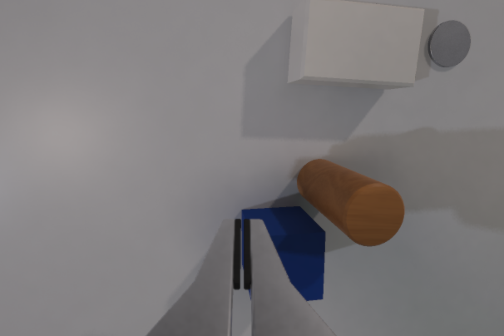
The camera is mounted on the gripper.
Input: Distance, please: fingertips to the cylinder at pixel (353,201). Roughly is fine.
Output: 4 cm
Input: Looking at the image, does the block at pixel (295,246) sit to the right of the end effector? Reply YES or NO.
Output: YES
Input: In this image, how far are the gripper's fingertips from the coin at pixel (449,43)? Roughly is fine.
Output: 16 cm
Input: Forward distance along the tool axis, fingertips to the block at pixel (354,44)? Roughly is fine.
Output: 7 cm
Input: The gripper needs to line up with the block at pixel (354,44); what side-to-side move does that take? Roughly is fine.
Output: right 5 cm
Input: Is pixel (398,190) sitting left or right of the fingertips?
Output: right
Input: What is the remaining forward travel for the fingers to reach pixel (398,190)? Roughly is fine.
Output: 6 cm
Input: Estimate the camera's range to the block at pixel (295,246). Roughly is fine.
Output: 13 cm
